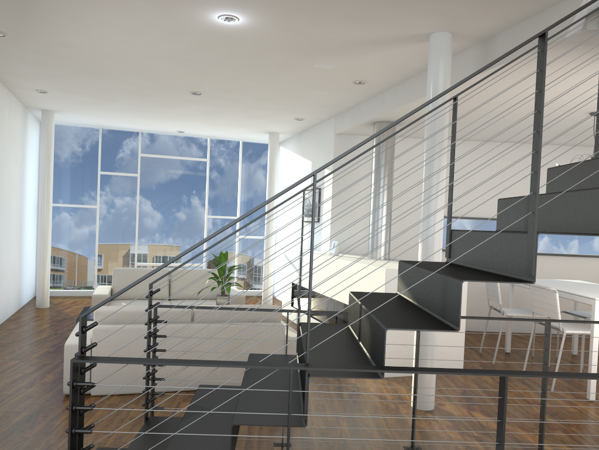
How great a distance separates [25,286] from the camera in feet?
21.4

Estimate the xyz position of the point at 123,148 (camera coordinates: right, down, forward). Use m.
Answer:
(-2.57, -1.31, 7.55)

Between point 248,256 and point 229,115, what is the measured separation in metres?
2.71

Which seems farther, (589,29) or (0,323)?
(0,323)

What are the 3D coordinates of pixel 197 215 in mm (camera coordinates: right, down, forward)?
(-1560, -355, 7926)

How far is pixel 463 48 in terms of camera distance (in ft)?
11.7

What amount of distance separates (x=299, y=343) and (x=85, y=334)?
103 cm

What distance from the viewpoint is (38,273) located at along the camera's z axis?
6324 mm

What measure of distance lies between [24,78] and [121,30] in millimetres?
1937

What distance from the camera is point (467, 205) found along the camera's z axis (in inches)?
236

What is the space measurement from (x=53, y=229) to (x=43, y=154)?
55.3 inches

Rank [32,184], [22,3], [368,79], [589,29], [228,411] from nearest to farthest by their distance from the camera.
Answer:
[228,411] < [589,29] < [22,3] < [368,79] < [32,184]

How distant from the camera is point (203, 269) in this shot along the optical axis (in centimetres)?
627

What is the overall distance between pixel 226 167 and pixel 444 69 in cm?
519

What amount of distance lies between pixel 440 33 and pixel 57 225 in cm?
602

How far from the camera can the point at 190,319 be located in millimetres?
3569

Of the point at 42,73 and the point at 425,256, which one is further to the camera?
the point at 42,73

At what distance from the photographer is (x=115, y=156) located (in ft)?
24.7

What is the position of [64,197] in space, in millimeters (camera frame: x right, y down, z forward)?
(-3327, -585, 7329)

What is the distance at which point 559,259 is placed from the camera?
606 cm

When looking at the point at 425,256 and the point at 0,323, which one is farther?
the point at 0,323

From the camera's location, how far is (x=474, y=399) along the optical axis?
3.59m

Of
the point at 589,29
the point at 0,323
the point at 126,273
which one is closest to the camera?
the point at 589,29
